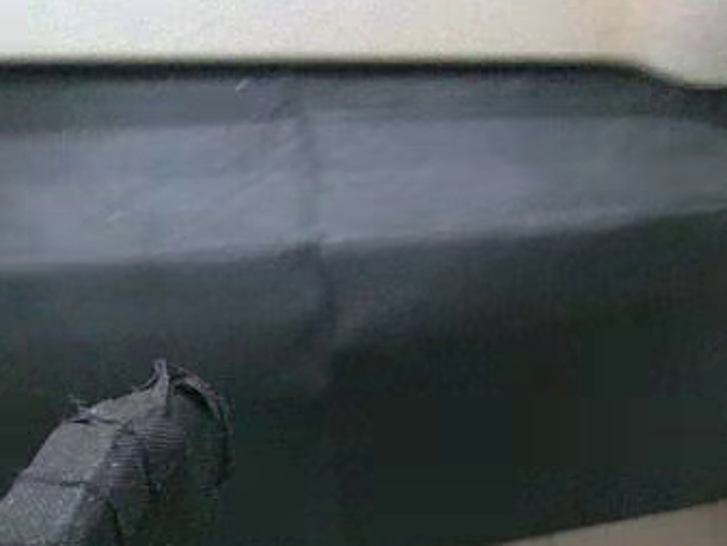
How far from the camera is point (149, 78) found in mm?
262

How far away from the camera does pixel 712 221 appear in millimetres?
219

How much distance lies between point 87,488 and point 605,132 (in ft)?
0.66

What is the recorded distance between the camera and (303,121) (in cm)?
24.5

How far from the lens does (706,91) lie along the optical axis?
10.32 inches

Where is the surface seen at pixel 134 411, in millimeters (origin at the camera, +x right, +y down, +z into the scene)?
(-23, 14, 89)

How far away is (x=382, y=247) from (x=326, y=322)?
0.074ft

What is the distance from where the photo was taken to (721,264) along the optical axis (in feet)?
0.73

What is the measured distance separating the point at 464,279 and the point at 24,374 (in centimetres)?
10.5

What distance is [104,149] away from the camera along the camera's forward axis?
23.5cm

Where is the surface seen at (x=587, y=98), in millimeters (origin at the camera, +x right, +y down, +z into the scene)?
(67, -52, 258)

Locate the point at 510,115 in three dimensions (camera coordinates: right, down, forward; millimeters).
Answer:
(42, -45, 248)

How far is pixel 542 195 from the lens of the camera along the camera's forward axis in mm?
221

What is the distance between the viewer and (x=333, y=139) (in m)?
0.24

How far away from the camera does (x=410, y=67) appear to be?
0.27 metres

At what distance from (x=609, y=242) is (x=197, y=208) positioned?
102mm

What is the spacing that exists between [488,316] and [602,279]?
31 mm

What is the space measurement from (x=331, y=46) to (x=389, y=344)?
0.322ft
